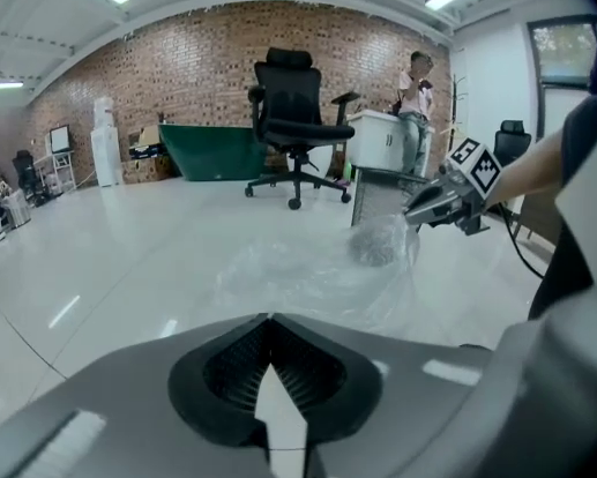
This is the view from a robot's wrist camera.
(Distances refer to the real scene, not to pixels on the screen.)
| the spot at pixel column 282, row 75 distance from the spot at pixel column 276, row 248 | 131cm. |
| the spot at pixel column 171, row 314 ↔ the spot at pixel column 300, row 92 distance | 150cm. |
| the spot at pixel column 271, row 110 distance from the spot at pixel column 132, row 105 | 238cm. |
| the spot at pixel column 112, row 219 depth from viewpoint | 65cm. |
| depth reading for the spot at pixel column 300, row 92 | 107cm. |
